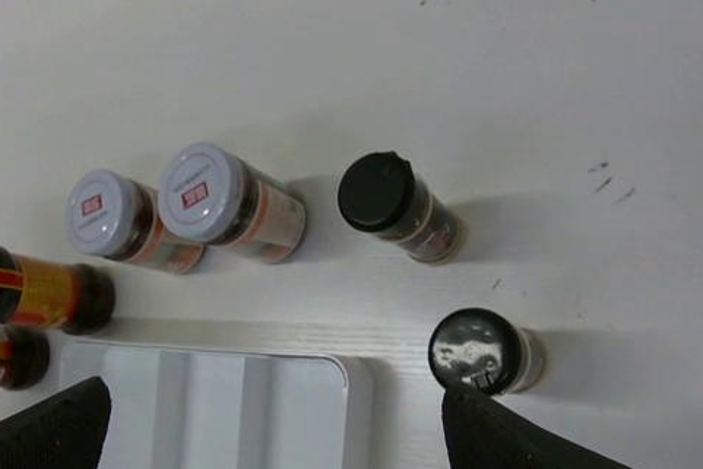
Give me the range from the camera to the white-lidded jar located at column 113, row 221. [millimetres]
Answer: 390 mm.
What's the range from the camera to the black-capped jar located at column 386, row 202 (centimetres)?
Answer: 27.8 cm.
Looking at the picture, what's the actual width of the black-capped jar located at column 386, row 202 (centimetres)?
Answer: 3.7 cm.
